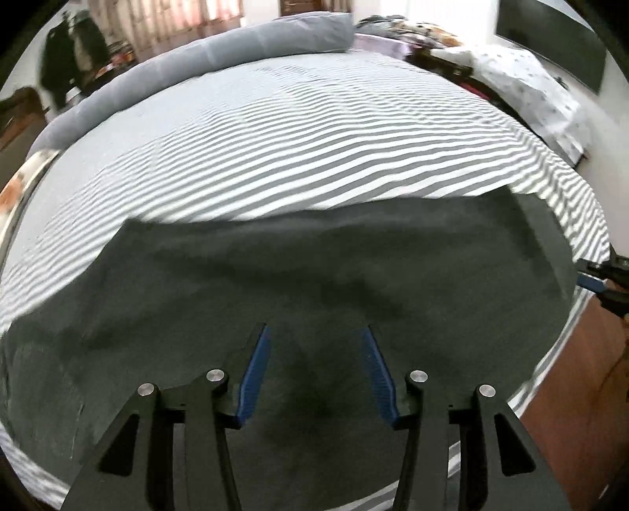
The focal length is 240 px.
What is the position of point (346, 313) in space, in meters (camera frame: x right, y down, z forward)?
(0.020, 0.032, 0.157)

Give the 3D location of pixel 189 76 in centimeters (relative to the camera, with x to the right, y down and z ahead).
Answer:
(-44.2, -65.9, 56.1)

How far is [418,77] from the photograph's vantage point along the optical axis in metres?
0.53

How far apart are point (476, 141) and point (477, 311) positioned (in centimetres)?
31.5

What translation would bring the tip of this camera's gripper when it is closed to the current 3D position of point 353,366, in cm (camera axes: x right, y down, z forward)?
(2.3, 2.7, 0.7)

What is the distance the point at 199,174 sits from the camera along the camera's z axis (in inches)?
9.22

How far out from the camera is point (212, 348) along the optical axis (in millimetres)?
142

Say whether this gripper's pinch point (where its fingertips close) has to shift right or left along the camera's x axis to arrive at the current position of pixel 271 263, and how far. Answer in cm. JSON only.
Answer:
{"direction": "left", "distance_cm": 3.2}

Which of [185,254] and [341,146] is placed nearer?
[185,254]

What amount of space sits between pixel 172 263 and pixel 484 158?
413 millimetres

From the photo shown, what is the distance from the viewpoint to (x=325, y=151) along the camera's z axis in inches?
9.84

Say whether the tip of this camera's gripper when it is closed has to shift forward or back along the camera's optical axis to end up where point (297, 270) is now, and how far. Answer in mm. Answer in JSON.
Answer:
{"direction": "forward", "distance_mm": 41}

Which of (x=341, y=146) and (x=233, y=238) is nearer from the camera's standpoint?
(x=233, y=238)

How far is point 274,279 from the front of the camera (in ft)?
0.55

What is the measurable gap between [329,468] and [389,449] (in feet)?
0.13

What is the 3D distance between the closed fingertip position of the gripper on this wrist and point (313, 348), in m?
0.02

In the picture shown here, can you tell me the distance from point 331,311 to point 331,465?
10.2 centimetres

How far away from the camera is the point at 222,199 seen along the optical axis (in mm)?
212

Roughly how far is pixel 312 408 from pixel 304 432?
0.054ft

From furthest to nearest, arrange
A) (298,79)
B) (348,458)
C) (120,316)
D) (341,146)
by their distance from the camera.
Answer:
(298,79), (341,146), (120,316), (348,458)

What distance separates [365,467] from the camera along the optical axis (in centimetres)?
10.7

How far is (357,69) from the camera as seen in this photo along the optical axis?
20.14 inches

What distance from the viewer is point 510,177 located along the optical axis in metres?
0.25

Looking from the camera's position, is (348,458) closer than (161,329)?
Yes

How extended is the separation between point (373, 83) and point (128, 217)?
1.777ft

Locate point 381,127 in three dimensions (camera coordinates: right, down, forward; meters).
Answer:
(0.091, -0.193, 0.289)

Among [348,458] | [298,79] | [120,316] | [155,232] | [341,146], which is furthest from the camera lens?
[298,79]
